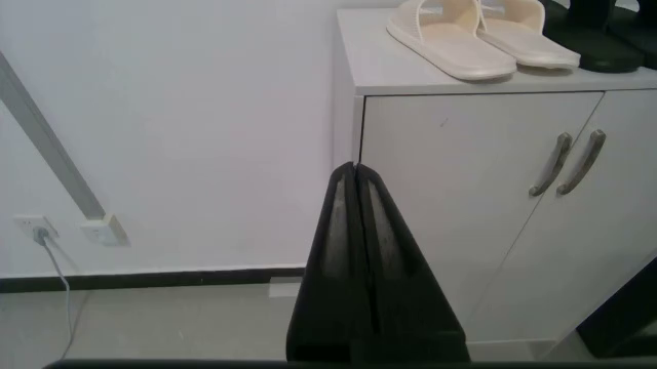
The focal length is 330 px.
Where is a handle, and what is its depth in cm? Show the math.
Position in the image: (598, 136)
Opposite edges: (564, 194), (603, 132)
Apparent span = sqrt((603 - 564)**2 + (194 - 132)**2) = 73 px
Real span ~ 9.6 cm
Depth = focal length * real span / apparent span = 330 * 9.6 / 73 = 43.4 cm
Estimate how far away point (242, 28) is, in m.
0.598
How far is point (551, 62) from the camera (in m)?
0.355
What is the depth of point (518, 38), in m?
0.400
